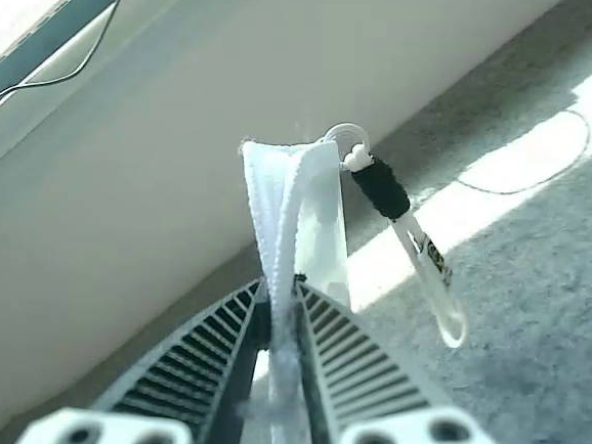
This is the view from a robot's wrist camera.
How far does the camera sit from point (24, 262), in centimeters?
I'd estimate 50 cm.
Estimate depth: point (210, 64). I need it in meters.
Somewhere near 0.44 m.
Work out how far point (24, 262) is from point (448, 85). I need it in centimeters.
They're about 50 cm apart.
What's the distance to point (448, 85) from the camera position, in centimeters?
I'd estimate 50 cm.
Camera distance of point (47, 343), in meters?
Approximately 0.56 m.
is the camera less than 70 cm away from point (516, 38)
Yes.
